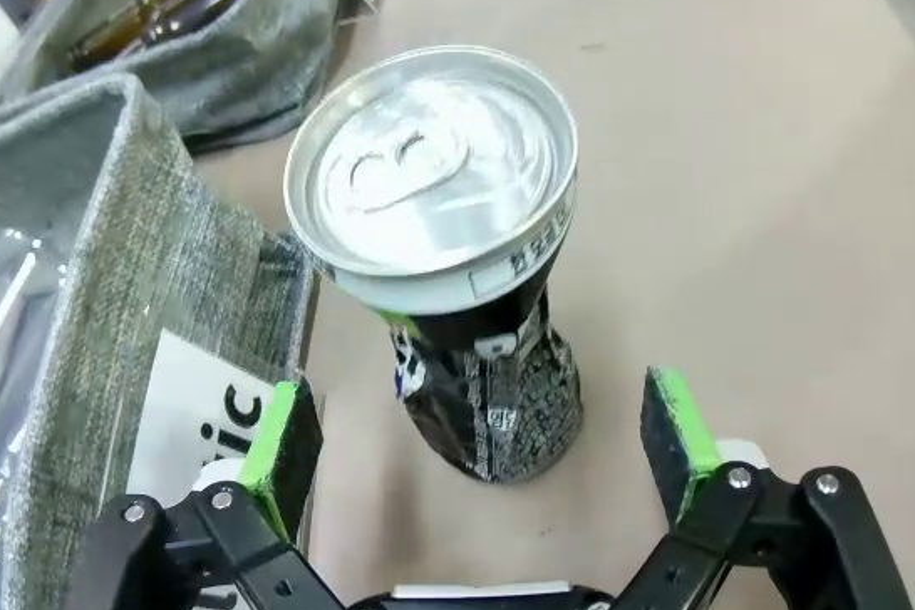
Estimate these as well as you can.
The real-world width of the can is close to 4.0 centimeters.
